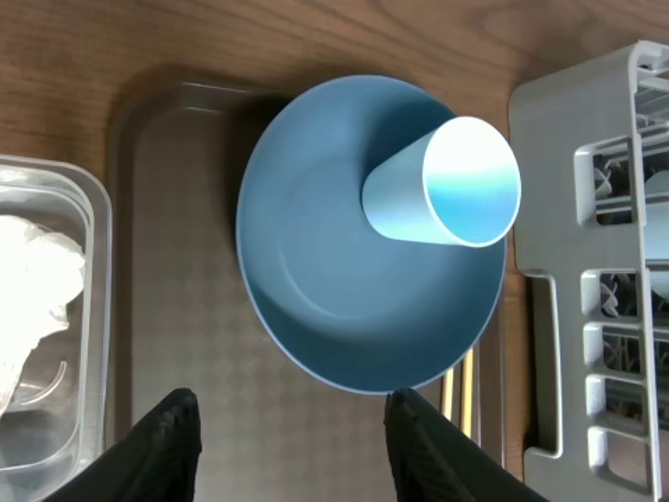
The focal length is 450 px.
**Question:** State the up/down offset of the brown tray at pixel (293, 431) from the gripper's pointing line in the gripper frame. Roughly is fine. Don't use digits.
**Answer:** Down by seventeen centimetres

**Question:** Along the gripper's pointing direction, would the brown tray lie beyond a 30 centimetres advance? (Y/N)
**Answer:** N

